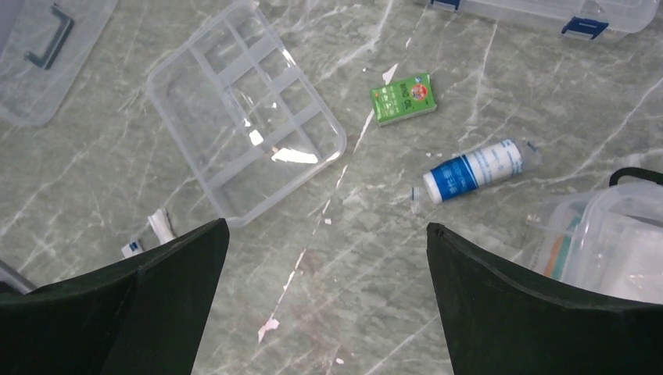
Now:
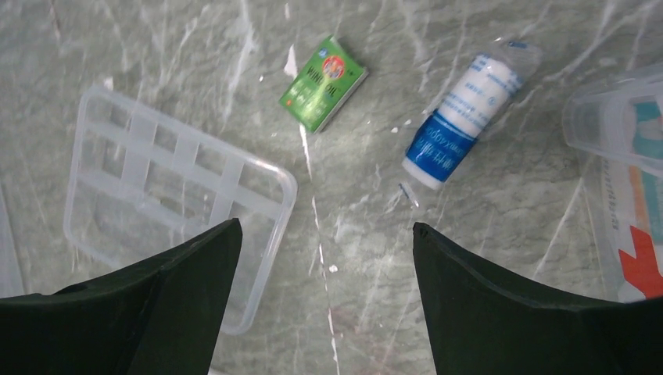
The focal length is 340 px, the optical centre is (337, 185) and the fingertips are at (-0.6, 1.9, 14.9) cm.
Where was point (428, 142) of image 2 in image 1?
[449, 170]
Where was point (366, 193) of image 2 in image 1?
[384, 183]
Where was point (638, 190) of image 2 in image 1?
[552, 261]
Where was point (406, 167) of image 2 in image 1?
[426, 178]
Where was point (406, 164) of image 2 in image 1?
[427, 176]
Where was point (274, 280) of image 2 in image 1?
[279, 206]
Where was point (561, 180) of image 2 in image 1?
[509, 245]
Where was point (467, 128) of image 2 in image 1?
[478, 175]
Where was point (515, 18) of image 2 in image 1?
[537, 134]
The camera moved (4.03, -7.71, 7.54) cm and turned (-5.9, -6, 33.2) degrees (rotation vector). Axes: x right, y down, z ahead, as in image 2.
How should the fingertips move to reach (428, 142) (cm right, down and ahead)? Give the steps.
In image 1: (449, 170)
Lens distortion: small
Without the rotation = (449, 170) rotated by (5.9, 6, -33.2) degrees = (452, 62)
Disparity in y = 62 - 142 = -80 px
Pixels from centre = 62 - 185 = -123 px
Depth = (focal length × move down - pixels from centre × move ahead) / disparity = (340 × (-7.71) - (-123) × 7.54) / (-80) = (-2621.4 - (-927.42)) / (-80) = -1693.98 / (-80) = 21.2 cm
Right of the camera = (x - centre x) × depth / focal length = (428 - 337) × 21.2 / 340 = 5.7 cm
Down from the camera = (y - centre y) × depth / focal length = (142 - 185) × 21.2 / 340 = -2.7 cm
From the fingertips = (right, down, depth) - fingertips = (5.7, -2.7, 21.2) - (-0.6, 1.9, 14.9) = (6.3, -4.6, 6.3) cm
Would closing now pinch that exact spot? no
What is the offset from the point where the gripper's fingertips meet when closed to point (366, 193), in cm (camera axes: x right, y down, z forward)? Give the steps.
In image 1: (384, 183)
Lens distortion: small
Without the rotation = (384, 183) rotated by (5.9, 6, -33.2) degrees = (400, 113)
Disparity in y = 113 - 193 = -80 px
Pixels from centre = 113 - 185 = -72 px
Depth = (focal length × move down - pixels from centre × move ahead) / disparity = (340 × (-7.71) - (-72) × 7.54) / (-80) = (-2621.4 - (-542.88)) / (-80) = -2078.52 / (-80) = 26.0 cm
Right of the camera = (x - centre x) × depth / focal length = (366 - 337) × 26.0 / 340 = 2.2 cm
Down from the camera = (y - centre y) × depth / focal length = (193 - 185) × 26.0 / 340 = 0.6 cm
From the fingertips = (right, down, depth) - fingertips = (2.2, 0.6, 26.0) - (-0.6, 1.9, 14.9) = (2.8, -1.3, 11.1) cm
Would closing now pinch that exact spot? no
